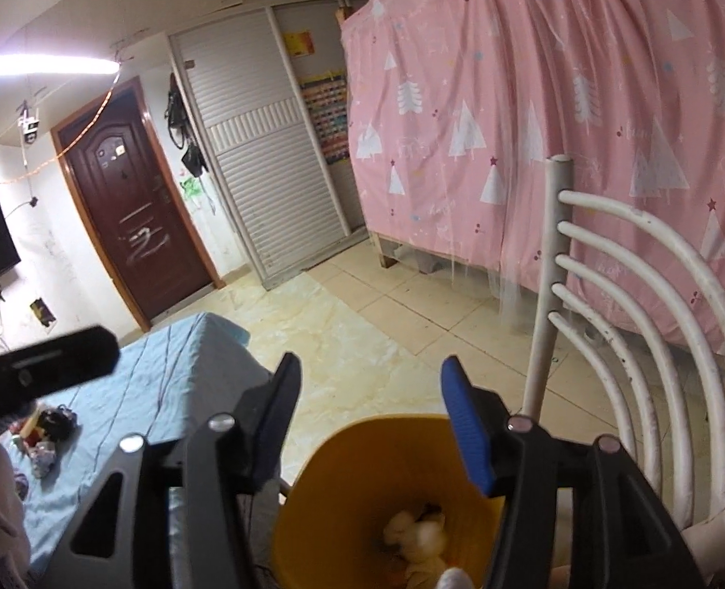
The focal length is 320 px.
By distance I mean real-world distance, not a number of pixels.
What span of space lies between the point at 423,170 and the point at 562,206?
115.4 cm

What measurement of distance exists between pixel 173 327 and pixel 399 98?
133.1 cm

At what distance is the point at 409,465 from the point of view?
0.356m

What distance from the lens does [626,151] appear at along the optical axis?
60.4 centimetres

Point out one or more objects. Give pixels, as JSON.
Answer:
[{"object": "white chair", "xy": [624, 282]}]

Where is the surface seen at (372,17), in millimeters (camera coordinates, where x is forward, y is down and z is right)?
(1127, -1351, 40)

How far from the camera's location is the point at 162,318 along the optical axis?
2.486 metres

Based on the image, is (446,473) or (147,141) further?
(147,141)

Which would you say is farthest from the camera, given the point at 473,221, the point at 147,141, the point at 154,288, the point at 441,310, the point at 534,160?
the point at 154,288

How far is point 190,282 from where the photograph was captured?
2.575 m

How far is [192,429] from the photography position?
24.7 cm

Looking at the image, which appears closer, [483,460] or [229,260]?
[483,460]

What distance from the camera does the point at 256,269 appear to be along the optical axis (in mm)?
2189

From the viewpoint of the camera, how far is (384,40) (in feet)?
3.771

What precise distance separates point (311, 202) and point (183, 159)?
973 mm

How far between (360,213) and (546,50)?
6.364ft

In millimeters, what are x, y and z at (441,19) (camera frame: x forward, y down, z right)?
(868, -1067, 301)

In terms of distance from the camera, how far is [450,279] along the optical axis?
1.617m
